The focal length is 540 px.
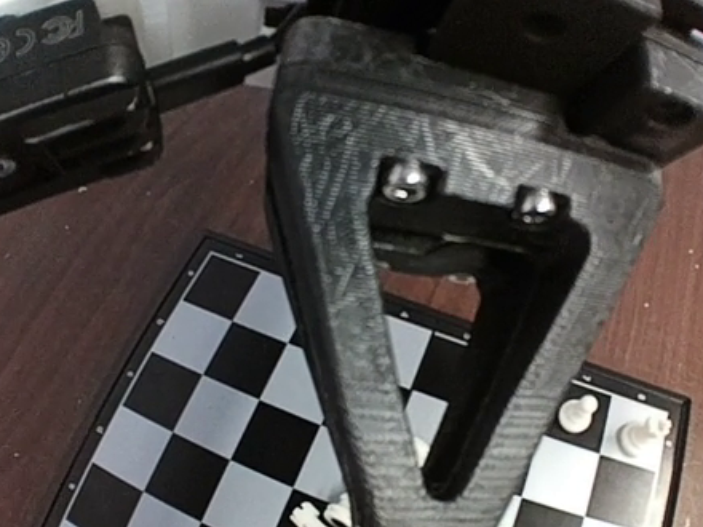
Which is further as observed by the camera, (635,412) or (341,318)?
(635,412)

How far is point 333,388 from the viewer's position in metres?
0.077

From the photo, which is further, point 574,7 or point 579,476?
point 579,476

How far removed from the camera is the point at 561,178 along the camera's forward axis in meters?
0.078

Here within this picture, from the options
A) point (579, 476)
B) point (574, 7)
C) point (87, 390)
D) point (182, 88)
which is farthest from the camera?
point (87, 390)

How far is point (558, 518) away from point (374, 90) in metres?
0.211

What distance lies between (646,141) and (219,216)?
0.280m

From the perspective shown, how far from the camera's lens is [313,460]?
22.7 centimetres

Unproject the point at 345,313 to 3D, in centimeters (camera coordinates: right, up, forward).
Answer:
(-0.1, -0.7, 7.5)

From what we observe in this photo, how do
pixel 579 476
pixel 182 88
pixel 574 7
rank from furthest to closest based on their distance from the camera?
pixel 579 476, pixel 182 88, pixel 574 7

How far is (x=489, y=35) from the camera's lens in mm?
70

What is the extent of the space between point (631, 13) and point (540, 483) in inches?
8.29

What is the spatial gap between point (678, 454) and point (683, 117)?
21.9cm

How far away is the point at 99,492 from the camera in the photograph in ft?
0.718

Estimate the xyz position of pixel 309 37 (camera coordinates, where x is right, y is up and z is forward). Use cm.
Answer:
(-0.7, 3.3, 7.3)

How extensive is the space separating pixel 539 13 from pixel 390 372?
5.5 centimetres

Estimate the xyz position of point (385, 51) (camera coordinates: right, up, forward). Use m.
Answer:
(0.004, 0.031, 0.074)

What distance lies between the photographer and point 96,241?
1.047ft

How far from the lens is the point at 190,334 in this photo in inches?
10.37

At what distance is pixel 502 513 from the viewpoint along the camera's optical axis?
80 millimetres

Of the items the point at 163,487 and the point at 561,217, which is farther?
the point at 163,487

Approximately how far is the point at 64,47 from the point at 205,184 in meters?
0.269

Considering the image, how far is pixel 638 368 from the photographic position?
26.3cm
